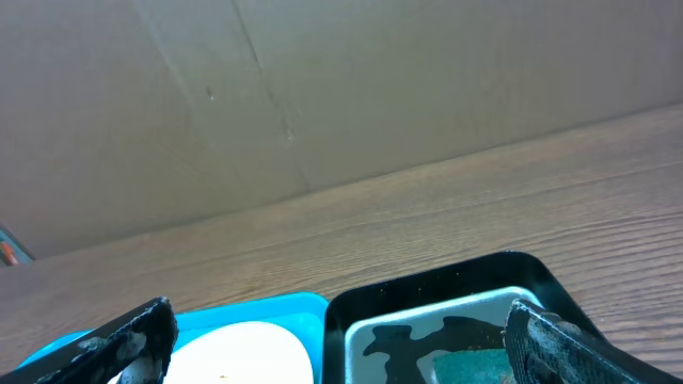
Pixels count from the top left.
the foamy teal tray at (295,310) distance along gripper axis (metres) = 0.22
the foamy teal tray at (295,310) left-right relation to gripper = left
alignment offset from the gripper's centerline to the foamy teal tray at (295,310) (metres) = 0.05 left, 0.21 down
